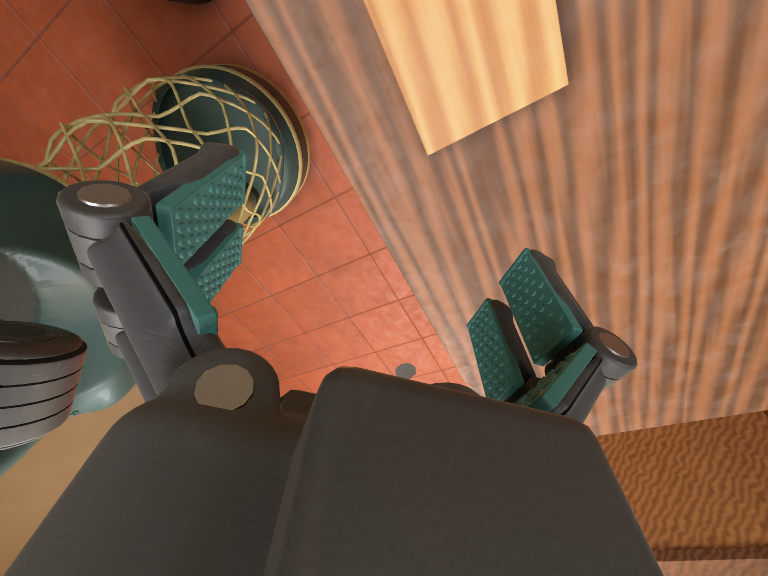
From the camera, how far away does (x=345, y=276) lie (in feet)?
5.686

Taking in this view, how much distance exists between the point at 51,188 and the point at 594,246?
2.931 feet

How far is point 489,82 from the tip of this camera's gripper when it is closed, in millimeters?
356

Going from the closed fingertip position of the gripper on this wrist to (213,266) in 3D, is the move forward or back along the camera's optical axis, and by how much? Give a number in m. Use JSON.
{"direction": "back", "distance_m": 0.026}

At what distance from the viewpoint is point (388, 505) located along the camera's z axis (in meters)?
0.022

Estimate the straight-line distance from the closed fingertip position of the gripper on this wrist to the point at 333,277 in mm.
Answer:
1633

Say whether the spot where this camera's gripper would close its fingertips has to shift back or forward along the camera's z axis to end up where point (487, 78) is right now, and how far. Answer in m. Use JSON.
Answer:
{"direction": "forward", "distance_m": 0.236}

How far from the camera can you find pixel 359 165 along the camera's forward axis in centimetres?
45.8

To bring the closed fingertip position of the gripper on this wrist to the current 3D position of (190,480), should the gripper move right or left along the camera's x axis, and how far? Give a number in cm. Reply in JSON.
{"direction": "left", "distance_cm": 2.0}

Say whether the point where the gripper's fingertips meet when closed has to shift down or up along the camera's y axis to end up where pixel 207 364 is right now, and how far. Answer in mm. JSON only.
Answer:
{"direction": "down", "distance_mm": 27}

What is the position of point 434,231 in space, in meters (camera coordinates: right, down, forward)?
(0.083, -0.093, 0.512)

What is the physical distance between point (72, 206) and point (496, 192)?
481mm

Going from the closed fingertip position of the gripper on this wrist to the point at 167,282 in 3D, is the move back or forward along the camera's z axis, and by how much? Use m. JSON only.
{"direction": "back", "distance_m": 0.076}

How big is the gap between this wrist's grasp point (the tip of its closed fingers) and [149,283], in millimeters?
88

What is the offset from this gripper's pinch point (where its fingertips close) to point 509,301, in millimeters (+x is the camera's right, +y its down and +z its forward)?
(55, 20, -5)

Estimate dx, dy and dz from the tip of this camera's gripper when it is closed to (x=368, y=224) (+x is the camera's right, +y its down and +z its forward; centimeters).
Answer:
(-7.3, -29.7, 139.7)

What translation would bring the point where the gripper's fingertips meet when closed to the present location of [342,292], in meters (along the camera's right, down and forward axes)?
(-0.237, 0.041, 1.669)

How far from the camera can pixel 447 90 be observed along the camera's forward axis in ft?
1.251

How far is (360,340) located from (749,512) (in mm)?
2005

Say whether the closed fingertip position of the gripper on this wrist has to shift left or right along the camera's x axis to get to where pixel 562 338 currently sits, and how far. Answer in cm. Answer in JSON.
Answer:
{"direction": "right", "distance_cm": 5.9}
